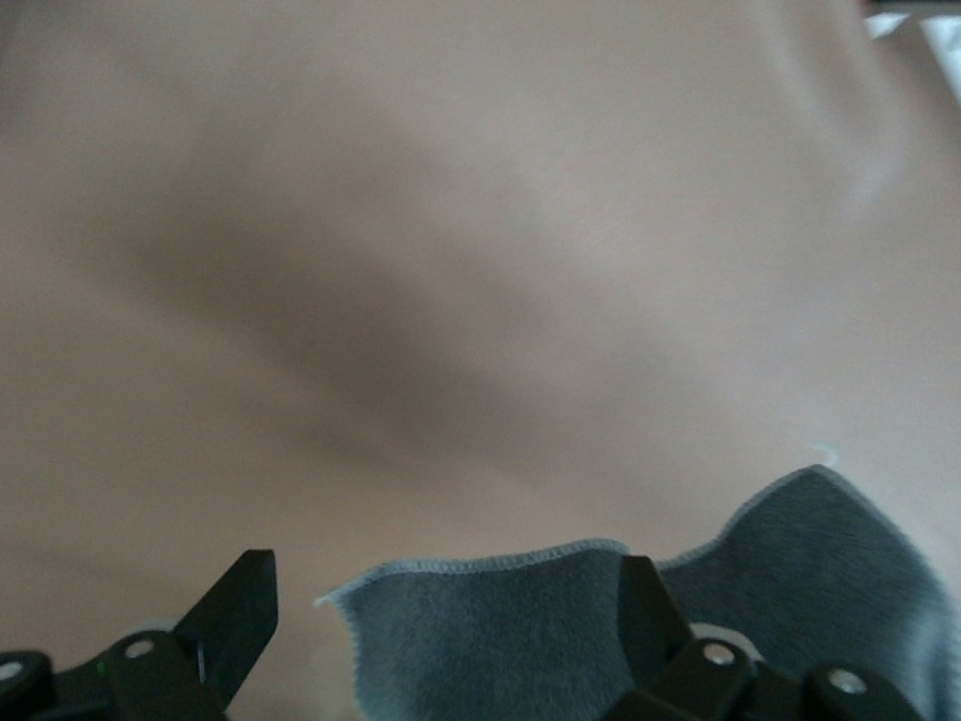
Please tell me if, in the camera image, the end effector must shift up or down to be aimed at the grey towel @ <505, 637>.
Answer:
down
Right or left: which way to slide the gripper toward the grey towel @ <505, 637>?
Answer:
right
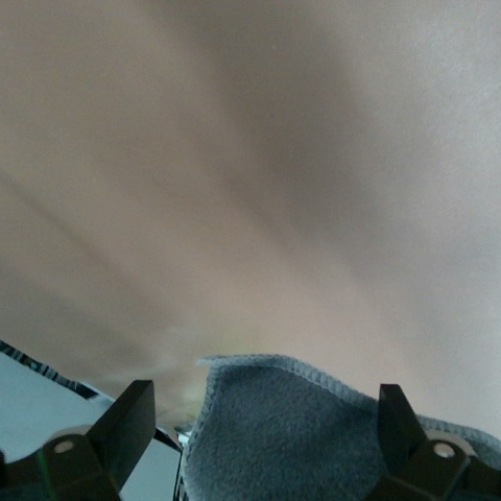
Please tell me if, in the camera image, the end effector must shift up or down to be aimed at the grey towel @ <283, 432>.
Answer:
down
